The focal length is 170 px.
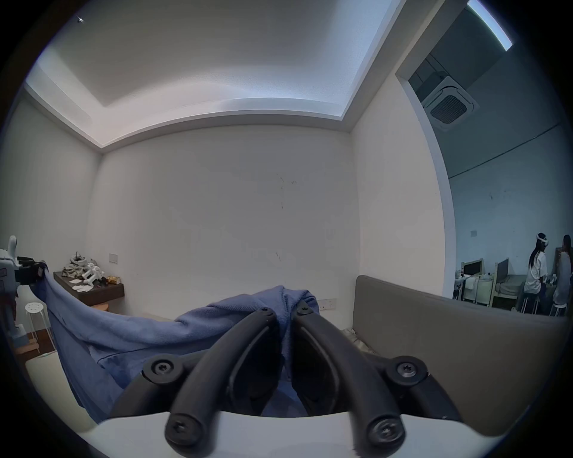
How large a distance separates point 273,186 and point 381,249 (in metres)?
0.96

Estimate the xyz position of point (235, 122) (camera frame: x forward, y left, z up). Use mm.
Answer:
(1350, 489, 1015)

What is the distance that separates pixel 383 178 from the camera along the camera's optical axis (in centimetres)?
100.7

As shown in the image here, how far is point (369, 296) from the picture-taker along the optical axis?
104.2 centimetres

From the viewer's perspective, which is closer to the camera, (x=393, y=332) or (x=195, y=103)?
(x=393, y=332)

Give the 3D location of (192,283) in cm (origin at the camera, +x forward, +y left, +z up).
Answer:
(122.5, 77.9, -45.0)

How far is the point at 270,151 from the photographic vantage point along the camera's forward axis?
139.4 cm

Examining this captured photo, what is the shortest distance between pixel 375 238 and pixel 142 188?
7.062 ft

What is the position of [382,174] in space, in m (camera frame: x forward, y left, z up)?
(1.027, -0.668, 0.381)

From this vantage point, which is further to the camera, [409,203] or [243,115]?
[243,115]

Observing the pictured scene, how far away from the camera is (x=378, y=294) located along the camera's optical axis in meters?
0.93

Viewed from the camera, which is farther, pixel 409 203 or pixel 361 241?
pixel 361 241

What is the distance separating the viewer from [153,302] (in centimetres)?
116.8

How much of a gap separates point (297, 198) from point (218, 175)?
2.327 ft

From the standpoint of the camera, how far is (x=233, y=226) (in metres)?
1.30

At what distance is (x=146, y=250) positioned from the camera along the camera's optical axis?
3.987 ft

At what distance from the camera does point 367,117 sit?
112.7 centimetres

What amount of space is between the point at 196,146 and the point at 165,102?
837mm

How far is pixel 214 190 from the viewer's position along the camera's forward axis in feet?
4.33

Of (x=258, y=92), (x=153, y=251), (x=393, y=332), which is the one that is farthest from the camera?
(x=258, y=92)

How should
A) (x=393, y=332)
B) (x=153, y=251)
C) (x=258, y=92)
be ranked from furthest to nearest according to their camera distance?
(x=258, y=92)
(x=153, y=251)
(x=393, y=332)

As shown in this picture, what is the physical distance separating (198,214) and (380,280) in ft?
4.85

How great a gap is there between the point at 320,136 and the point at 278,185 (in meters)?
0.66
